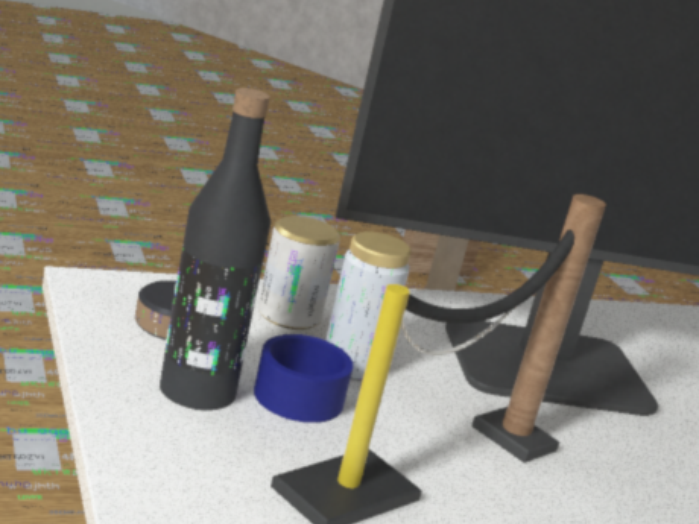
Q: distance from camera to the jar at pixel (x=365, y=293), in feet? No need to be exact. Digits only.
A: 4
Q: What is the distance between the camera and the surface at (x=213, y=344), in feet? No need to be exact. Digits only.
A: 3
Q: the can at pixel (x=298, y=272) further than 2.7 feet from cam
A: Yes
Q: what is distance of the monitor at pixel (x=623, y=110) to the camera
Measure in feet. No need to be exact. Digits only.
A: 4
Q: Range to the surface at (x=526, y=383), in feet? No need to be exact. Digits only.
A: 4
